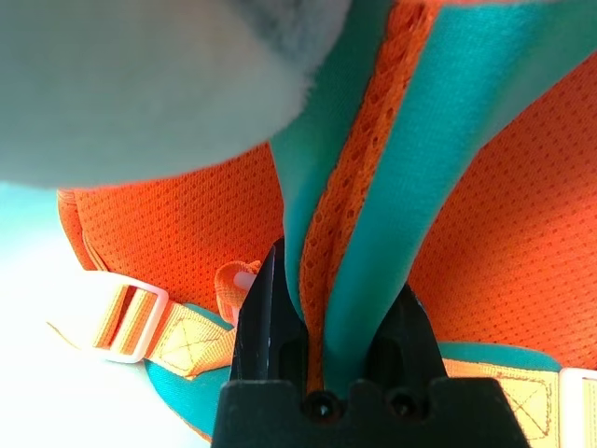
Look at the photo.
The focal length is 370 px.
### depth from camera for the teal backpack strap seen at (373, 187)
About 2.6 inches.

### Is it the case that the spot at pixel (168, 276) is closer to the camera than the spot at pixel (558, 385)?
Nope.

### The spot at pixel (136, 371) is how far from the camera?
About 6.9 inches.

